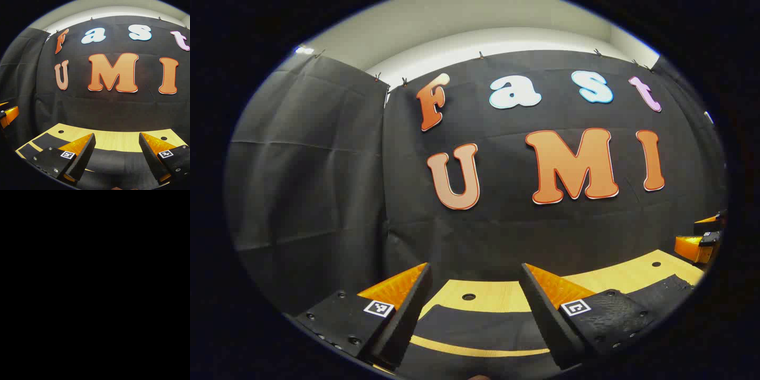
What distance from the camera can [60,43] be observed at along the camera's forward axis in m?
0.663

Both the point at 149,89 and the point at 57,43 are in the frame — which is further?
the point at 57,43

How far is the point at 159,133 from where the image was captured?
0.485m

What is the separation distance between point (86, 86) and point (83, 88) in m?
0.034

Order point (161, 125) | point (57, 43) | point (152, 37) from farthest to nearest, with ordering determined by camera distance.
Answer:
point (57, 43) → point (161, 125) → point (152, 37)

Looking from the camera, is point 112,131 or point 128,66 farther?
point 112,131

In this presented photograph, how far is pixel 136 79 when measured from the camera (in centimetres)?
53.1

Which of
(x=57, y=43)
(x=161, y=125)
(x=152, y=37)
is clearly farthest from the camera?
(x=57, y=43)

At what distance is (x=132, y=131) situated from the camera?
0.618 metres

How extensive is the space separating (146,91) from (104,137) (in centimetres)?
51.4

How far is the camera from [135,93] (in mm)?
551

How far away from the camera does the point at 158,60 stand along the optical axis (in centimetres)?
44.0

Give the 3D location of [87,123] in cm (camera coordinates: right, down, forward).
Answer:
(-8.1, 28.9, 73.2)

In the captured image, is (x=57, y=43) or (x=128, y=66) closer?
(x=128, y=66)

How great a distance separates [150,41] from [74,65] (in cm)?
65.2

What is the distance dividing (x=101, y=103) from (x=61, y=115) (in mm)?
479

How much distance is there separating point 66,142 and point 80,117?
29.1cm

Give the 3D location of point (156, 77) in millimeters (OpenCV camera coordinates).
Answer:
(428, -150, 472)

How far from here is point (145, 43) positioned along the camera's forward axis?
44.3cm

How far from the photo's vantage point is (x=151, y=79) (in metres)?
0.491

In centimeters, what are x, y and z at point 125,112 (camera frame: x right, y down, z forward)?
(22.9, 15.3, 60.7)

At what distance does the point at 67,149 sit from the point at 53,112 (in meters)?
0.865

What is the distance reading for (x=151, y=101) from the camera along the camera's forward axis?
519mm
